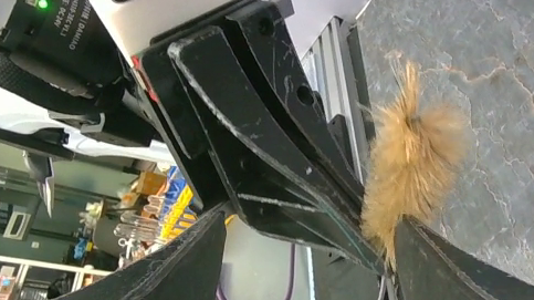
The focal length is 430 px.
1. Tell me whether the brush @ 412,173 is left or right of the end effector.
Right.
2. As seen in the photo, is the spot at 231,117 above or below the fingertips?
Above.
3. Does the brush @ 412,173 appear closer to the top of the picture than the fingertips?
Yes.
